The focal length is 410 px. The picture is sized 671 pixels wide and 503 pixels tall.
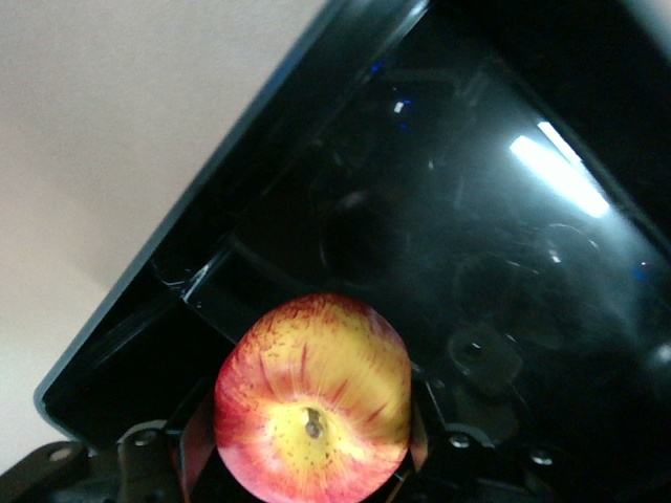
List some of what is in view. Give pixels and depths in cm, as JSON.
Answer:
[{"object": "apple", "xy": [312, 408], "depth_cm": 12.9}]

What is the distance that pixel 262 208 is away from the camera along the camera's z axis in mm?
226

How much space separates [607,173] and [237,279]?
8.02 inches

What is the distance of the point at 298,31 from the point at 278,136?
2.75 inches

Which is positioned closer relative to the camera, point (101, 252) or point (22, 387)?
point (101, 252)

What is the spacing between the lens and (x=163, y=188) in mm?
233

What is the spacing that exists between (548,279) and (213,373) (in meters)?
0.201

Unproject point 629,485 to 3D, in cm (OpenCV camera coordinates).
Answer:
(18.6, 14.7, 25.9)

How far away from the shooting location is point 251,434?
0.130 metres

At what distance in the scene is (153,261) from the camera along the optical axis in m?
0.140

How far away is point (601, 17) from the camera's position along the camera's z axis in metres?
0.100

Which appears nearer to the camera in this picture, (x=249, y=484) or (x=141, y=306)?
(x=249, y=484)

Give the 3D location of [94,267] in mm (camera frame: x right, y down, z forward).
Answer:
(-159, 8, 263)

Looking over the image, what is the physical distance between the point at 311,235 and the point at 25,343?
24.4 centimetres

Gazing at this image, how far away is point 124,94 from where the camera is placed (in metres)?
0.215

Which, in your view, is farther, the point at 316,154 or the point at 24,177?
the point at 24,177

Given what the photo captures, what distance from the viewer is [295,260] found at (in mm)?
235

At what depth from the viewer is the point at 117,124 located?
0.729 feet
